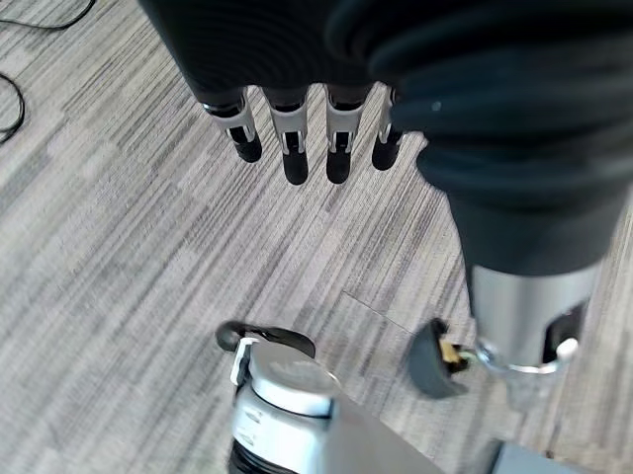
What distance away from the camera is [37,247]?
0.50m

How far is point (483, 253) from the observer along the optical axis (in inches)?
2.53

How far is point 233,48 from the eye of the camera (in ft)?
0.22

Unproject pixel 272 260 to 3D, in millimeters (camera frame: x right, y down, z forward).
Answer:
(-94, 12, 571)

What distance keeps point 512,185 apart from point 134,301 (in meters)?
0.59

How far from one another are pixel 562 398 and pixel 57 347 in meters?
0.98

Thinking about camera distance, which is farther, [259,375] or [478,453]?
[478,453]

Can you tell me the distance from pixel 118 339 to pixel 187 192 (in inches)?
10.65

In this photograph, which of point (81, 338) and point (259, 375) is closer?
point (259, 375)

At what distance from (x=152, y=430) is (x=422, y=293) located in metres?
0.54

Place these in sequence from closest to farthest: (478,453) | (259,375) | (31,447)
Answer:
1. (259,375)
2. (31,447)
3. (478,453)

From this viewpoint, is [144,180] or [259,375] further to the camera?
[144,180]

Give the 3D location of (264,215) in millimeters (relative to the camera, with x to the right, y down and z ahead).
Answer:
(-110, -72, 580)

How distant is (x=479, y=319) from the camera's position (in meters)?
0.08

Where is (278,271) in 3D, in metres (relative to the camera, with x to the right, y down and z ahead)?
(-0.083, 0.032, 0.570)

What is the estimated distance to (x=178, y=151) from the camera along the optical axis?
0.56 m

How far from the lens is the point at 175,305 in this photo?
0.53 m

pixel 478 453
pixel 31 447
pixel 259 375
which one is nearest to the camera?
pixel 259 375

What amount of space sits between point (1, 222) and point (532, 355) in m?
0.71

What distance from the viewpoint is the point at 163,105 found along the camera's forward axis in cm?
56.5

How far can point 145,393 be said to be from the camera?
0.50 m

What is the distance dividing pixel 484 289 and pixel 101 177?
0.63m

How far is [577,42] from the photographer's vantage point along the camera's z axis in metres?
0.04
